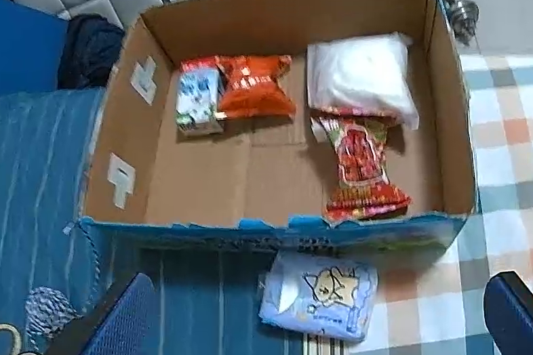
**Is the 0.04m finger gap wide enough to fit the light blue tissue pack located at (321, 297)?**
nope

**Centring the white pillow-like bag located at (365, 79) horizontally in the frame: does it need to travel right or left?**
left

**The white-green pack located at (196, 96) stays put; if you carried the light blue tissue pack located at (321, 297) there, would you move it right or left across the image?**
left

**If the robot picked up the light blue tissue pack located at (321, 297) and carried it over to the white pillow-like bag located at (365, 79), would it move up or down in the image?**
up

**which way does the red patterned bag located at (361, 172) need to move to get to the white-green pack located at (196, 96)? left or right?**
left

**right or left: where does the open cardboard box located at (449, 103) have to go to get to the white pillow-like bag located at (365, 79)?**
left

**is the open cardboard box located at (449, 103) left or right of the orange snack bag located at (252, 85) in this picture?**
right

